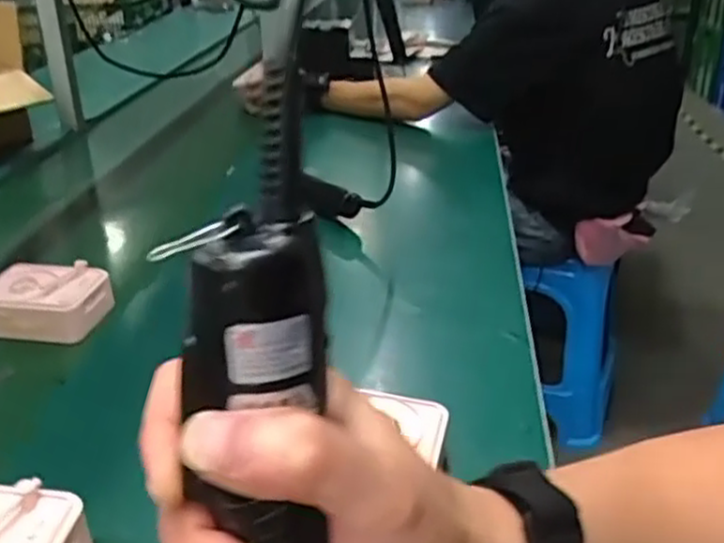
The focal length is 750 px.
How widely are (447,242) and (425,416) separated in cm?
45.6

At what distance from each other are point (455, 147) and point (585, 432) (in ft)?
2.527

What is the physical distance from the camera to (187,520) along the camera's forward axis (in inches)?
8.49

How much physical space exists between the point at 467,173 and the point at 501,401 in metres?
0.698

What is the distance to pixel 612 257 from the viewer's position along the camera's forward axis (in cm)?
158.9

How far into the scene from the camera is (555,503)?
26.5 cm

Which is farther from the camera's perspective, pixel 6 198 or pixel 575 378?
pixel 575 378

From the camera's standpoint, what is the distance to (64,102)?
4.872ft

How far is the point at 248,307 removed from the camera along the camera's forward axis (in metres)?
0.187

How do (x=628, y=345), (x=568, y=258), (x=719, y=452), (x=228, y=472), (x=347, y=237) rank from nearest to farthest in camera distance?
(x=228, y=472)
(x=719, y=452)
(x=347, y=237)
(x=568, y=258)
(x=628, y=345)

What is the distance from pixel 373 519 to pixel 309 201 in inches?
32.99

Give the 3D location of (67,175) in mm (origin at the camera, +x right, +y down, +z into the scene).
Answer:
(-573, -186, 1419)

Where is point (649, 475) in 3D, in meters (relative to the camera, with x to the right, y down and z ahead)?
(0.117, 0.084, 0.316)

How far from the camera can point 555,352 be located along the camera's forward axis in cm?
215.4

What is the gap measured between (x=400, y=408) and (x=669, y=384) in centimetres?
142.1

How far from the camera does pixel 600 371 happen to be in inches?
68.66

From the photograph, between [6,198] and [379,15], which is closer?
[6,198]

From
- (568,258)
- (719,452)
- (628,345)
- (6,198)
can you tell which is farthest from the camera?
(628,345)

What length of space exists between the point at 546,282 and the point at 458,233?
2.099 ft

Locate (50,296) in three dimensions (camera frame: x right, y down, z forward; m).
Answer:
(-0.333, 0.027, 0.777)

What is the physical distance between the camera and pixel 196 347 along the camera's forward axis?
198 mm

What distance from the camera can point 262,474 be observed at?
183 mm

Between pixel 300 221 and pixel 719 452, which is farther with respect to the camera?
pixel 719 452
